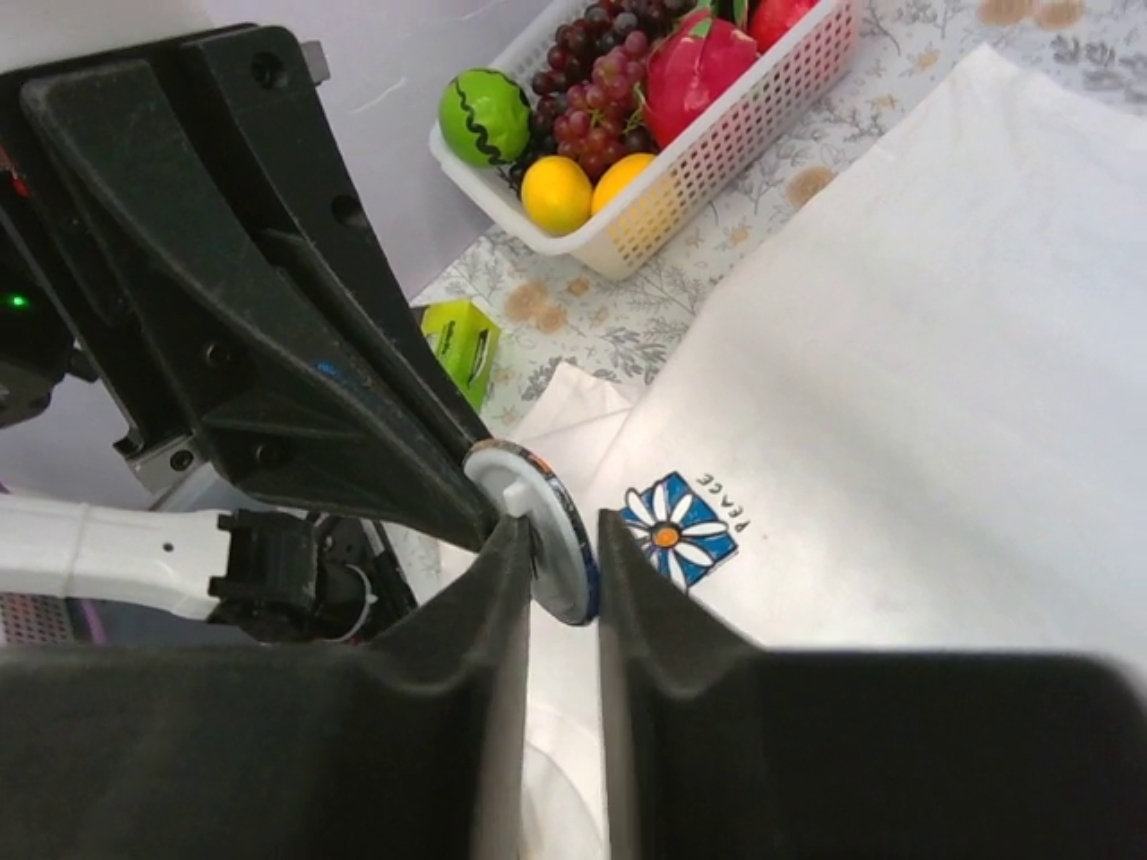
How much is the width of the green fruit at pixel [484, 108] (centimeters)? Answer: Around 7.6 centimetres.
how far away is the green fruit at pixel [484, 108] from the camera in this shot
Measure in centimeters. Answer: Around 58.7 centimetres.
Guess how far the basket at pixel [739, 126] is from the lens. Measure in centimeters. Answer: Around 53.5 centimetres.
